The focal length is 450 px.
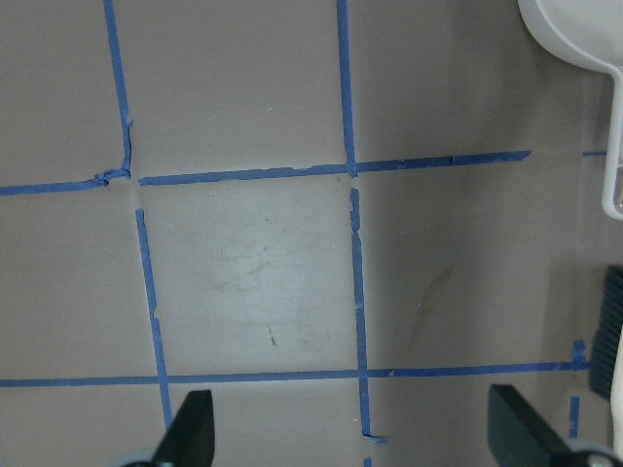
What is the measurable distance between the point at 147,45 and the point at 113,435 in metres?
0.467

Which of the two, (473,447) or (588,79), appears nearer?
(588,79)

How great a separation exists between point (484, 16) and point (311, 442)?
51.0cm

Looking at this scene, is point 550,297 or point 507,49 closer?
point 507,49

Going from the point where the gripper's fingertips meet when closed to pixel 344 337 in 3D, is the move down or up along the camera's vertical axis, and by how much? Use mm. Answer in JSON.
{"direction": "down", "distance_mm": 60}

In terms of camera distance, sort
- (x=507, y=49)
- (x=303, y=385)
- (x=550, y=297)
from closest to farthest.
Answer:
(x=507, y=49) → (x=550, y=297) → (x=303, y=385)

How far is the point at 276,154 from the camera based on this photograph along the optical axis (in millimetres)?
483

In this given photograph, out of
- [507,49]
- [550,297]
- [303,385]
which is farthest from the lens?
[303,385]

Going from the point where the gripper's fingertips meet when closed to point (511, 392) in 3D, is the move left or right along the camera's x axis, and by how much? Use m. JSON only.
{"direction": "right", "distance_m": 0.046}

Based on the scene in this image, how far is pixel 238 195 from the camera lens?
0.495 meters

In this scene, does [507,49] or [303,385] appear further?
[303,385]

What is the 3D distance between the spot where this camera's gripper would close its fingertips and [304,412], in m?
0.413

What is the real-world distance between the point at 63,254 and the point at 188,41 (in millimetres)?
280

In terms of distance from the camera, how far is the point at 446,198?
1.579 feet

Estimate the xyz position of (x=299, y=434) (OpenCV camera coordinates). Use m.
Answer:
(-0.018, 0.242, 0.549)

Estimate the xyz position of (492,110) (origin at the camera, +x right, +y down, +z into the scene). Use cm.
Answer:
(18.1, -12.8, 46.1)

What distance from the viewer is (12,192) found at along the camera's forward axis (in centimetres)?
51.1

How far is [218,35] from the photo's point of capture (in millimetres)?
463

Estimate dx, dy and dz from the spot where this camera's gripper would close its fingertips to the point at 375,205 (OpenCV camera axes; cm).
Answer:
(5.4, -8.9, 32.7)

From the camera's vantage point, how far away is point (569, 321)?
498 millimetres

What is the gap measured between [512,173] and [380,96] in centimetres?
16.0

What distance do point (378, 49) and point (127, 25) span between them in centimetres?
26.0

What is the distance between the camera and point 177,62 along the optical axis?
47.1cm

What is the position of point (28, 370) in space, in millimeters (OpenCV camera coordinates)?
(-353, 167, 556)

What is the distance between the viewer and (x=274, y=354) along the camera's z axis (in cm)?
53.0

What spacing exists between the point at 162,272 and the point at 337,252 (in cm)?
20.3

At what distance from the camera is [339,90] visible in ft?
1.530
